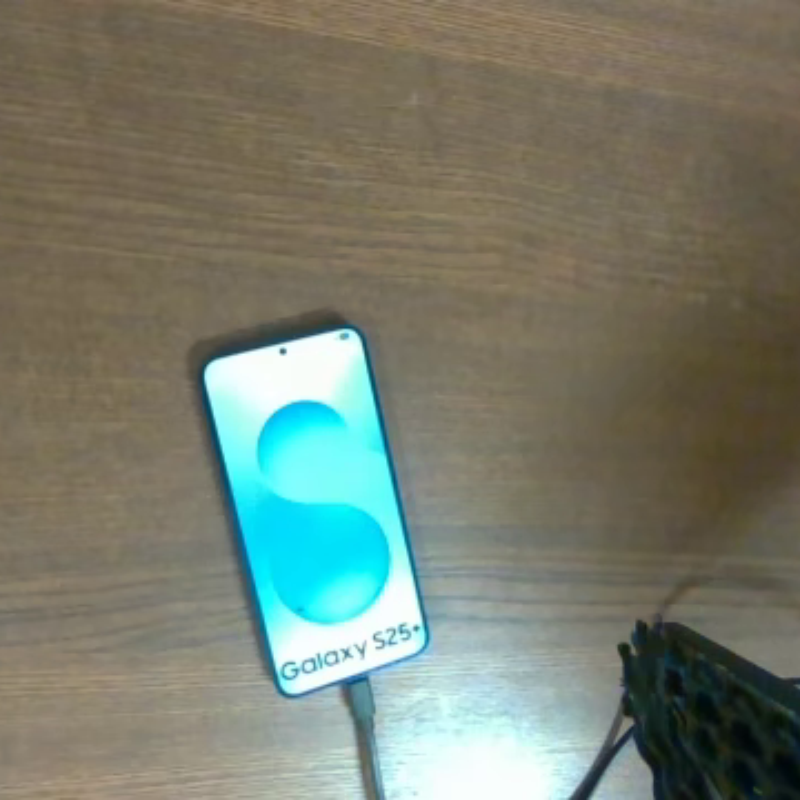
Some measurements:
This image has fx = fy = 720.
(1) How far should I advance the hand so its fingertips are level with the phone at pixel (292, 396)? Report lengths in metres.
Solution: 0.21 m ahead.
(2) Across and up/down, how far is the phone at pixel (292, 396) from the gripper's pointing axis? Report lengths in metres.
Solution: The gripper should go 0.01 m to the left and 0.06 m down.
